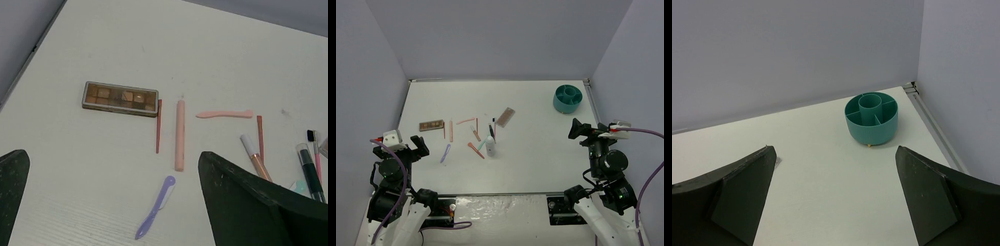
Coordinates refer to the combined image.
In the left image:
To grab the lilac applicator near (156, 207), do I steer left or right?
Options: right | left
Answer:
right
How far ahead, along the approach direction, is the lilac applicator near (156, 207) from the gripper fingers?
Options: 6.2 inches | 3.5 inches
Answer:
3.5 inches
